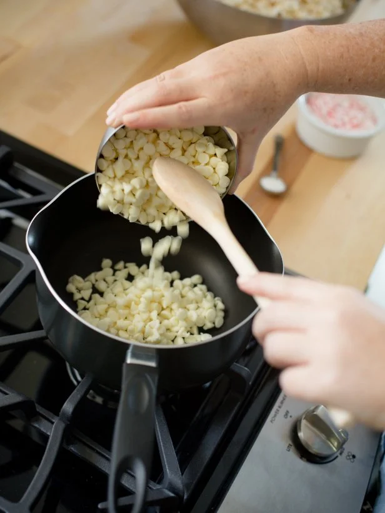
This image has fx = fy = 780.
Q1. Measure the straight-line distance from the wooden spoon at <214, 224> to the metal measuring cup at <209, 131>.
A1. Just about 0.089 m.

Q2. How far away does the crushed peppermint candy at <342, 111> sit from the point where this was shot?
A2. 0.759 m, roughly.

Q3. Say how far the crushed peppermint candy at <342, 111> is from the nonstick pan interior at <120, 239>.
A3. 0.258 m

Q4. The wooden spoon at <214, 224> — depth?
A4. 0.530 m, roughly.

